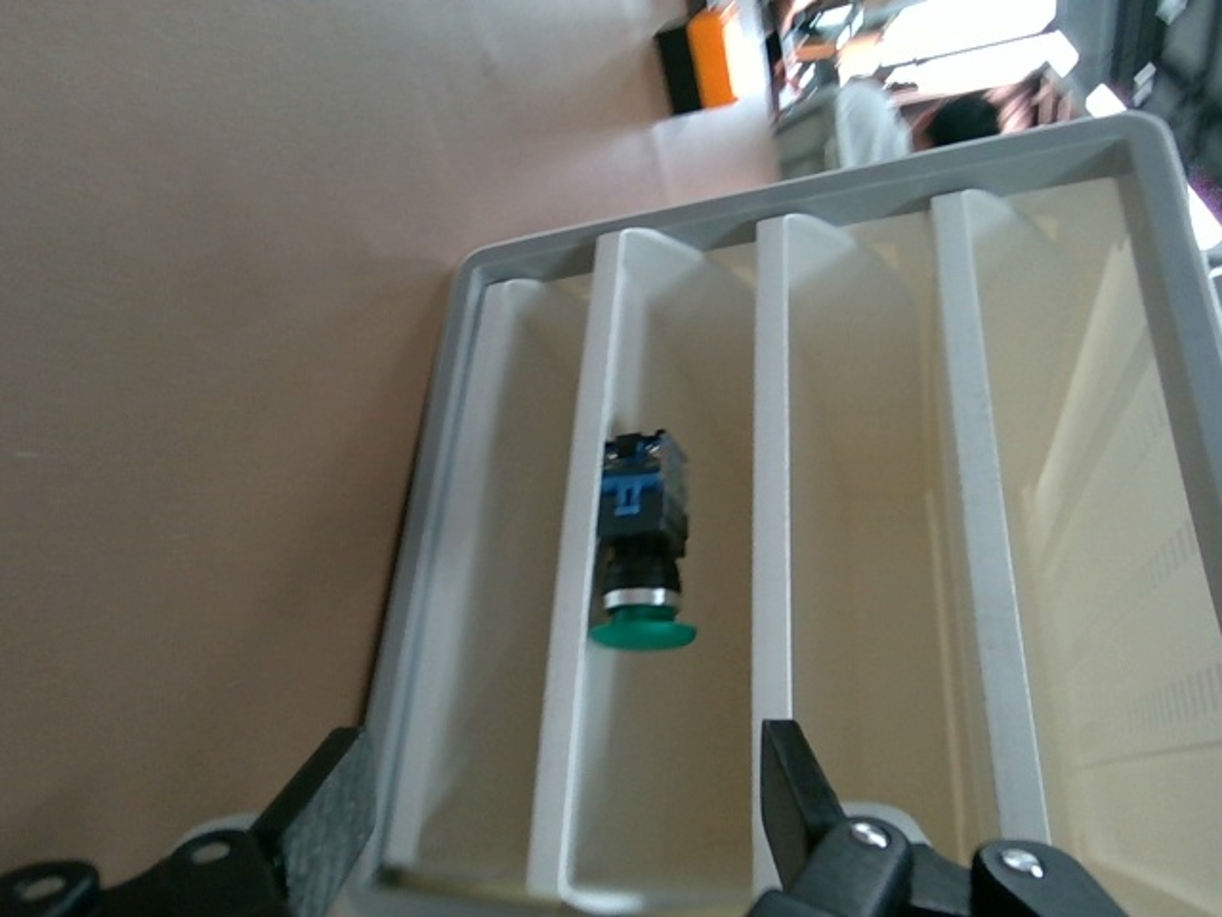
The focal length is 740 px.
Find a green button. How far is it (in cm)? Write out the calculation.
Position in the image: (640, 545)
Edges: (643, 434), (643, 650)
Size in the image = 650 - 434 = 216 px
True size: about 8.0 cm
Depth = focal length * true size / size in the image = 740 * 8.0 / 216 = 27.4 cm
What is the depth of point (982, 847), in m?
0.103
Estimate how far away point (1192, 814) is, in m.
0.258
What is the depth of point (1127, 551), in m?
0.298
